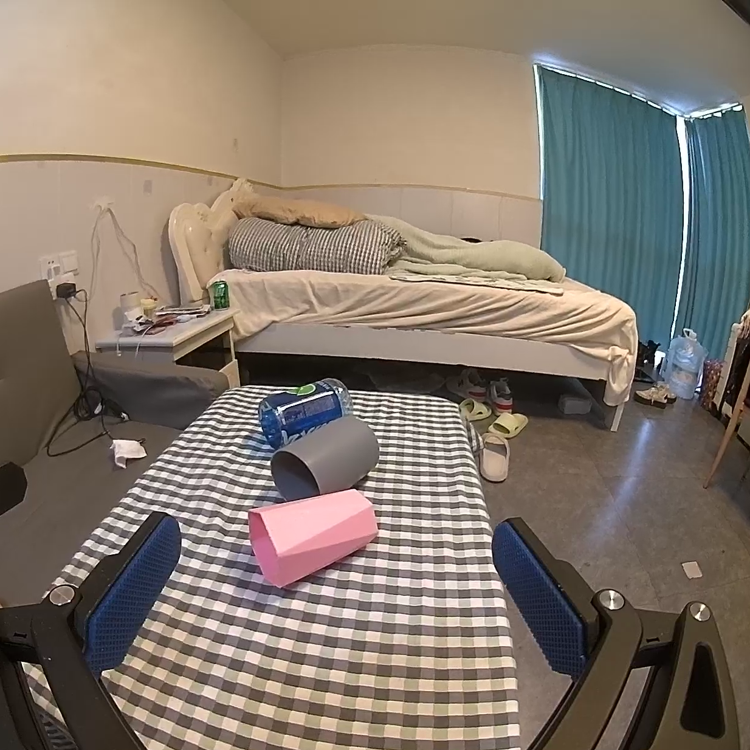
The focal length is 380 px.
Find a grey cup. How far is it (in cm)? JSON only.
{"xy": [326, 459], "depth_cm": 34.4}
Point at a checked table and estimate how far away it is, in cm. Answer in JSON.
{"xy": [339, 669], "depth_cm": 21.0}
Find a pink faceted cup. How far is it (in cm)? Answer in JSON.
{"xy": [312, 538], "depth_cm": 25.8}
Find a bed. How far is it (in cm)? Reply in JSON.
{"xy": [430, 304], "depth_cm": 141.5}
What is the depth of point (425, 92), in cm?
210.1
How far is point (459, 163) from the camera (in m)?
2.320
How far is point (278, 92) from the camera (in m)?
2.213
